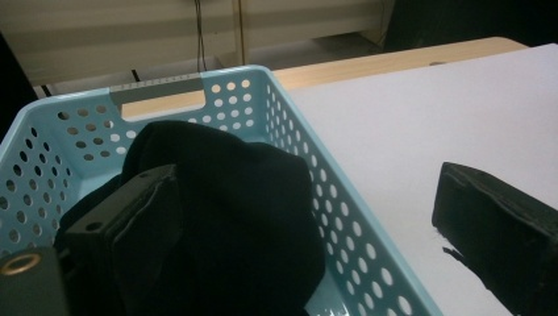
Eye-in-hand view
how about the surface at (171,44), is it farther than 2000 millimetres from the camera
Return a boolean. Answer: False
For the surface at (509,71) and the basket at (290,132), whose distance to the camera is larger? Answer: surface at (509,71)
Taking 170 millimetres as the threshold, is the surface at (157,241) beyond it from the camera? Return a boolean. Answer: False
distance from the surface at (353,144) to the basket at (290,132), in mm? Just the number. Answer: 114
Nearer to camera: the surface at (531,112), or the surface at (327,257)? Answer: surface at (327,257)
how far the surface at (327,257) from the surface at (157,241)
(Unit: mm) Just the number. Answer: 161
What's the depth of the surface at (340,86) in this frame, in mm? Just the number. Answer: 422
